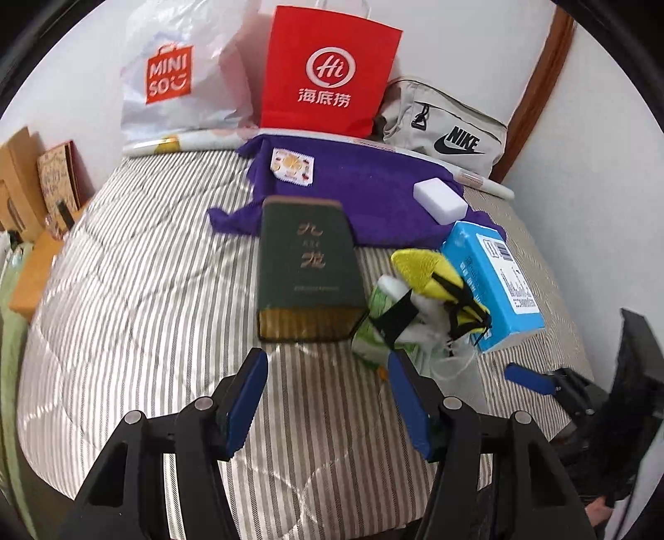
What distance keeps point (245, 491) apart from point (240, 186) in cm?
35.0

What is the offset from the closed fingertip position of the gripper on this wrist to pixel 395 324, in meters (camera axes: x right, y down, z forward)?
(0.054, -0.006, 0.065)

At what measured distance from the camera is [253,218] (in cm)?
24.1

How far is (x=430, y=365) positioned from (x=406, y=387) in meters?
0.138

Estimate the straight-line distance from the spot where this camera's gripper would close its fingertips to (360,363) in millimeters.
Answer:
97

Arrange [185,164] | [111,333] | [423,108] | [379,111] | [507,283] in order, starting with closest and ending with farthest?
1. [111,333]
2. [507,283]
3. [185,164]
4. [423,108]
5. [379,111]

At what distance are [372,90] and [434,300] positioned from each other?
1.377ft

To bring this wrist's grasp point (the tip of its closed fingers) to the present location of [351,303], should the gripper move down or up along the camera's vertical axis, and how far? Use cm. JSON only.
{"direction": "up", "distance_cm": 2.4}

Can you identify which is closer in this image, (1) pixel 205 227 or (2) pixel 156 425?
(2) pixel 156 425

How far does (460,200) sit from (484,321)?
22.5cm

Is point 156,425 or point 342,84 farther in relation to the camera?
point 342,84

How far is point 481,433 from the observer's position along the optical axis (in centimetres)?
6.2

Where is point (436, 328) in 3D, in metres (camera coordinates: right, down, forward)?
(0.096, 0.035, 0.210)

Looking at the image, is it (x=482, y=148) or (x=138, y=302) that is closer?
(x=138, y=302)

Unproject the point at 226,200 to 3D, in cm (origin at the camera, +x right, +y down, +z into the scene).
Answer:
(-13.2, -11.5, 30.0)

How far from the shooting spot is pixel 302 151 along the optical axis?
1.192 feet

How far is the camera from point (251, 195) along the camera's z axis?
1.030 ft

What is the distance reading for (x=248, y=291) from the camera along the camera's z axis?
0.767 ft

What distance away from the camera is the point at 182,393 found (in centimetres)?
16.7

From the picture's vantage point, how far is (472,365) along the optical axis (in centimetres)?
23.6

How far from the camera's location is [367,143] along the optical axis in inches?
15.83

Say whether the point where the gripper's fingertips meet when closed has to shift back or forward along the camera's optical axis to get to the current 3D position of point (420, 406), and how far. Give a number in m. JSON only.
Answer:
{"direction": "back", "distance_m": 0.056}

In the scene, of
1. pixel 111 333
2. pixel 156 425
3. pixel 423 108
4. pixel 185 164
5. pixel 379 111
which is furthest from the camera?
pixel 379 111

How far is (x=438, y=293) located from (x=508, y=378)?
0.394 feet

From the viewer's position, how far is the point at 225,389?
3.17 inches

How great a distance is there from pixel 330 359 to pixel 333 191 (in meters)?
0.235

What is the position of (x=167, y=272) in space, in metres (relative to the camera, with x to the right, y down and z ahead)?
(-0.164, -0.016, 0.224)
